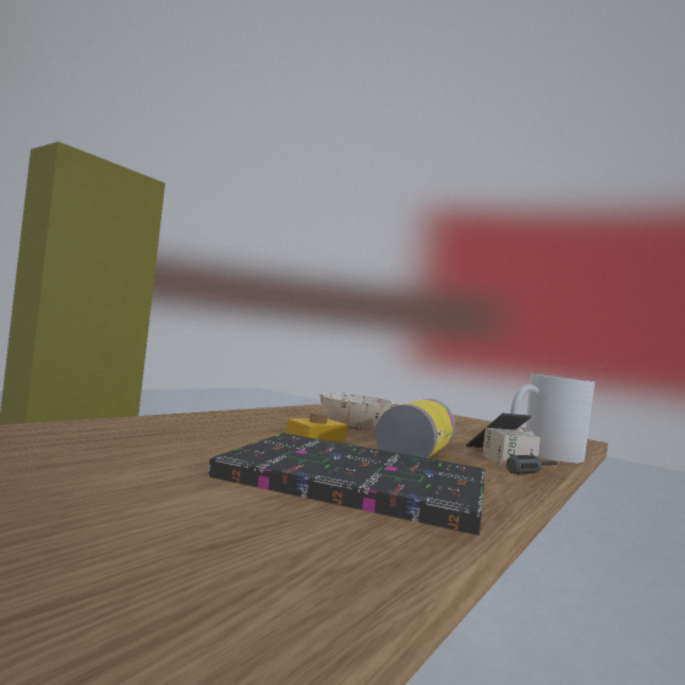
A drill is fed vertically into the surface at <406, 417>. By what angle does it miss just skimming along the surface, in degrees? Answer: 0
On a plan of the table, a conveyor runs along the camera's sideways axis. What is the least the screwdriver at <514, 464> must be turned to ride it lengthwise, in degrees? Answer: 30
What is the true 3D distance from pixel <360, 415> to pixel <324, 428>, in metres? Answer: 0.11
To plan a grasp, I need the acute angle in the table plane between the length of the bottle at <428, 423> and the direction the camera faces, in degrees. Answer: 23
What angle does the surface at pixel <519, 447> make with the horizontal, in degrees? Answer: 90
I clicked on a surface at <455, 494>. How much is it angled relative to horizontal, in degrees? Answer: 0
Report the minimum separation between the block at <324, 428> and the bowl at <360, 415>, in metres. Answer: 0.04
